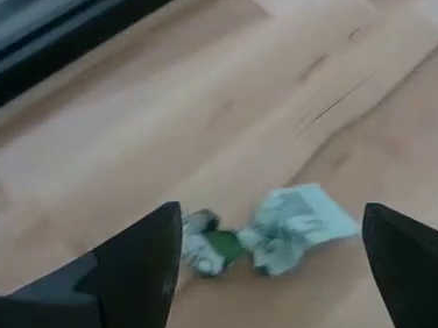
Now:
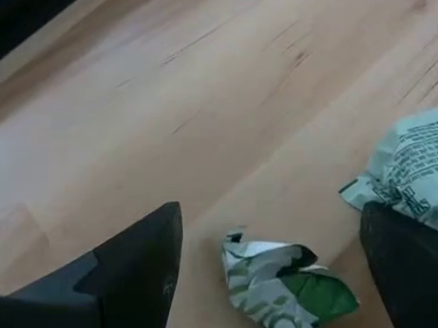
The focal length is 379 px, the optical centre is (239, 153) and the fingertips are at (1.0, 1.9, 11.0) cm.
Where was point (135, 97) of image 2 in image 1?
[117, 126]
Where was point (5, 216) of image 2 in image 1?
[17, 201]
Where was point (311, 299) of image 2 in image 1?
[220, 246]
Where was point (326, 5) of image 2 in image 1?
[245, 74]
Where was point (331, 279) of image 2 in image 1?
[230, 234]
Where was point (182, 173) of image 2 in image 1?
[146, 176]
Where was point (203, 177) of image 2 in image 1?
[159, 179]
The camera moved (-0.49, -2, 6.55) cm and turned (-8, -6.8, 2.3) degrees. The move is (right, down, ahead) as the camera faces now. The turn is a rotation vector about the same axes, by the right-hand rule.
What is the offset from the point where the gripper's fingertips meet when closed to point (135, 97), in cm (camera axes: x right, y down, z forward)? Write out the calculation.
In image 1: (117, 126)
Lens distortion: small
Without the rotation = (117, 126) rotated by (8, 6.8, -2.3) degrees = (161, 78)
Disparity in x = 161 − 135 = 26 px
Pixels from centre = 161 − 239 = -78 px
Depth = (focal length × move right − pixels from centre × move ahead) / disparity = (379 × (-0.49) − (-78) × 6.55) / 26 = (-185.71 − (-510.9)) / 26 = 325.19 / 26 = 12.5 cm
Right of the camera = (x − centre x) × depth / focal length = (135 − 239) × 12.5 / 379 = -3.4 cm
Down from the camera = (y − centre y) × depth / focal length = (97 − 153) × 12.5 / 379 = -1.8 cm
Offset = (right, down, depth) − fingertips = (-3.4, -1.8, 12.5) − (1.0, 1.9, 11.0) = (-4.4, -3.7, 1.5) cm
If I closed now, would that point be between the fingertips? no
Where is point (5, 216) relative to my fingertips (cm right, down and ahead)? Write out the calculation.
In image 1: (17, 201)
Lens distortion: small
Without the rotation = (17, 201) rotated by (8, 6.8, -2.3) degrees = (76, 154)
Disparity in x = 76 − 5 = 71 px
Pixels from centre = 76 − 239 = -163 px
Depth = (focal length × move right − pixels from centre × move ahead) / disparity = (379 × (-0.49) − (-163) × 6.55) / 71 = (-185.71 − (-1067.65)) / 71 = 881.94 / 71 = 12.4 cm
Right of the camera = (x − centre x) × depth / focal length = (5 − 239) × 12.4 / 379 = -7.7 cm
Down from the camera = (y − centre y) × depth / focal length = (216 − 153) × 12.4 / 379 = 2.1 cm
Offset = (right, down, depth) − fingertips = (-7.7, 2.1, 12.4) − (1.0, 1.9, 11.0) = (-8.7, 0.2, 1.4) cm
If I closed now, would that point be between the fingertips? no
